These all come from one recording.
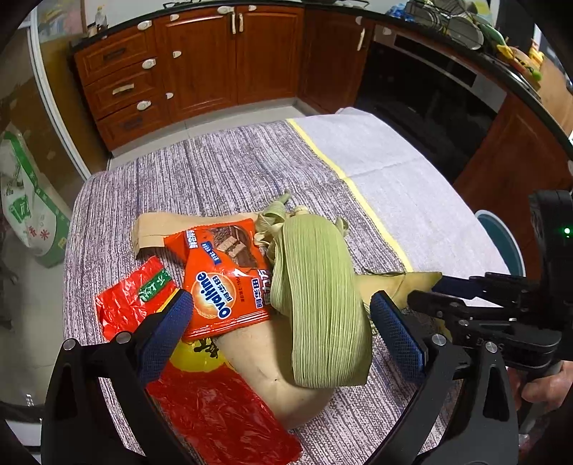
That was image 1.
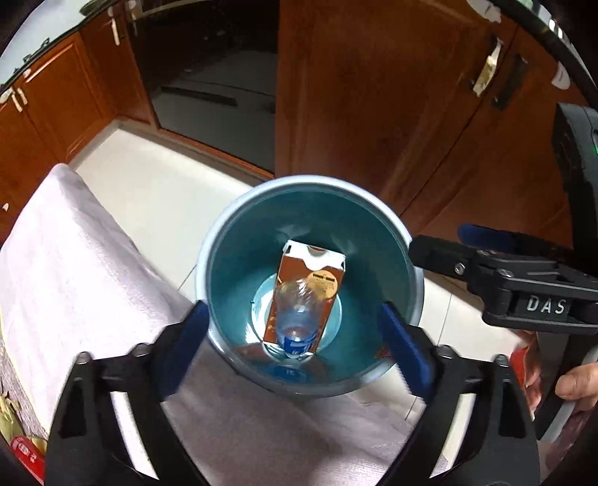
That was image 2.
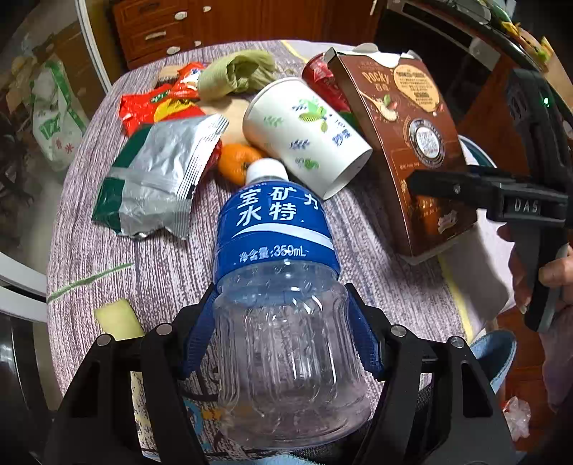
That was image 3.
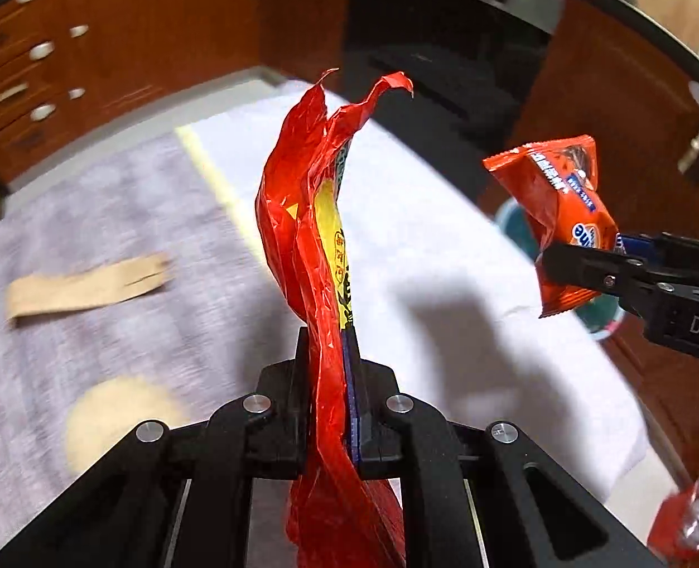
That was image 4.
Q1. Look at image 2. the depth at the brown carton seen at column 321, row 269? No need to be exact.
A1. About 36 cm from the camera.

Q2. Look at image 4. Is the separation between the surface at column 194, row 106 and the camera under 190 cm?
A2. yep

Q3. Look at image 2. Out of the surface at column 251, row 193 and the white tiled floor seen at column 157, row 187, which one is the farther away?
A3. The white tiled floor seen at column 157, row 187 is further.

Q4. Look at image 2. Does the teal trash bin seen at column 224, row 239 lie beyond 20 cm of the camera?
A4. yep

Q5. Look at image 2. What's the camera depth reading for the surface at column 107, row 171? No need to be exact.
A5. Maybe 81 cm.

